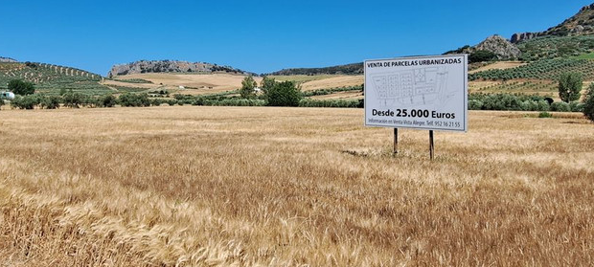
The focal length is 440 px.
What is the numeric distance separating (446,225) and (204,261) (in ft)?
11.7

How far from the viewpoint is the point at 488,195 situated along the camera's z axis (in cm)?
810

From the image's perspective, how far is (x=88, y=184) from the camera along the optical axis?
22.7 ft

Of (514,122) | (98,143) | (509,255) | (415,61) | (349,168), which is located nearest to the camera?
(509,255)

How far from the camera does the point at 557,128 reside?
28349 millimetres

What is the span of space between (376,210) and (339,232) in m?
1.75

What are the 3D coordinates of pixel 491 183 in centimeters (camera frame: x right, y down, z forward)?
(395, 101, 932)

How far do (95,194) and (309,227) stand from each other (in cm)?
301

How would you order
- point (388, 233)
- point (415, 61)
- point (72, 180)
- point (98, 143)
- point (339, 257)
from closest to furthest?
point (339, 257) → point (388, 233) → point (72, 180) → point (415, 61) → point (98, 143)

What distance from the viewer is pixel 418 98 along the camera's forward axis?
591 inches

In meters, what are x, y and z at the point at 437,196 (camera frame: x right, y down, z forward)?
(2.45, 1.10, 7.96)

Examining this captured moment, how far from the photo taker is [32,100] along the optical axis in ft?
233

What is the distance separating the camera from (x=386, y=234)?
541 centimetres

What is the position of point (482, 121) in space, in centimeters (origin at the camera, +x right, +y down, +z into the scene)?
(1565, -111, 3831)

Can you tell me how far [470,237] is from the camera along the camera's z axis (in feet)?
17.0

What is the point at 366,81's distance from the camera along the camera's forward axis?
54.0 feet

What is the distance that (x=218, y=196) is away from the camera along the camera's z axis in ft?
23.6

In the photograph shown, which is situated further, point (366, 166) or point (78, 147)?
point (78, 147)

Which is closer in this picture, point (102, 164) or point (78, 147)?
point (102, 164)

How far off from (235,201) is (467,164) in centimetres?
812

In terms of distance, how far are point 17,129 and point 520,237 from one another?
3092 cm

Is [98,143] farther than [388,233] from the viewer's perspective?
Yes

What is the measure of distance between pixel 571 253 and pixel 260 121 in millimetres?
35335
